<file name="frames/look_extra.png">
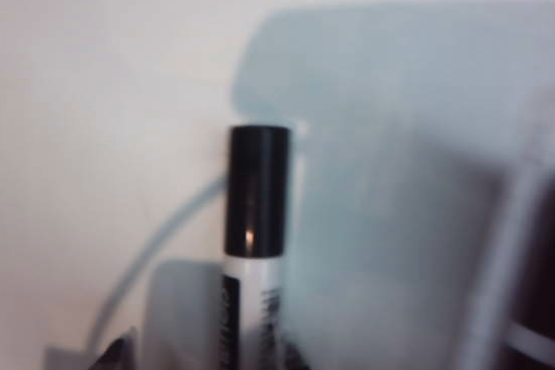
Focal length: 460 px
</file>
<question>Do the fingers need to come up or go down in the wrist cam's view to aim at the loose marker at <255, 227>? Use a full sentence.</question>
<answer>In the camera picture, the jaws need to travel toward the loose marker at <255, 227> by going up.</answer>
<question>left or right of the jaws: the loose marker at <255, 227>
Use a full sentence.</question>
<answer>To bring the tool in line with the loose marker at <255, 227>, nudge it right.</answer>
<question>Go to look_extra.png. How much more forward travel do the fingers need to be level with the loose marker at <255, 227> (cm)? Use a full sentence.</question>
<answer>Moving straight along its axis, the tool tip reaches the level of the loose marker at <255, 227> after 2.3 cm.</answer>
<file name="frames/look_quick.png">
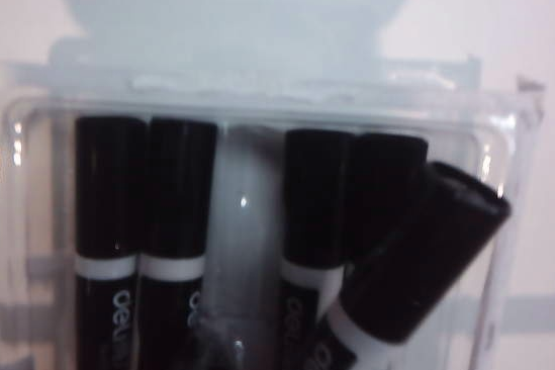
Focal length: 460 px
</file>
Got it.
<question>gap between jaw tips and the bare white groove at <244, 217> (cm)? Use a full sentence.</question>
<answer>The bare white groove at <244, 217> sits 3.5 cm from the gripper's fingertips.</answer>
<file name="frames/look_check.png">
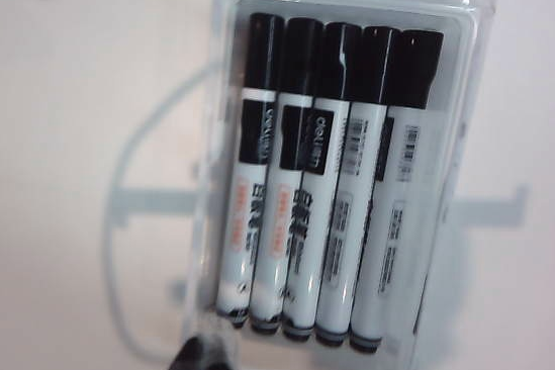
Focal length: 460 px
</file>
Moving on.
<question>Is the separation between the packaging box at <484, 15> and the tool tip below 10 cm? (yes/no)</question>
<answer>no</answer>
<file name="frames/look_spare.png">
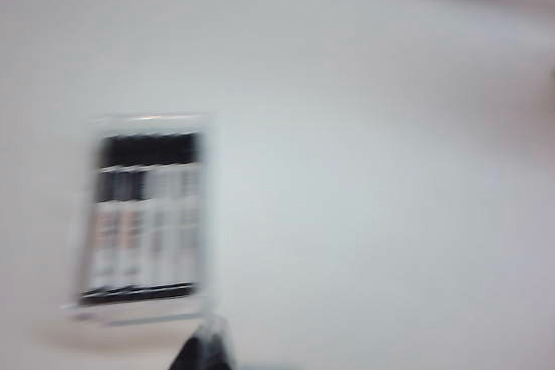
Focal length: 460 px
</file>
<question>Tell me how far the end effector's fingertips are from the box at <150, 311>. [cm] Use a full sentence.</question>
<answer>Measured at the fingertips, my distance to the box at <150, 311> is 27.1 cm.</answer>
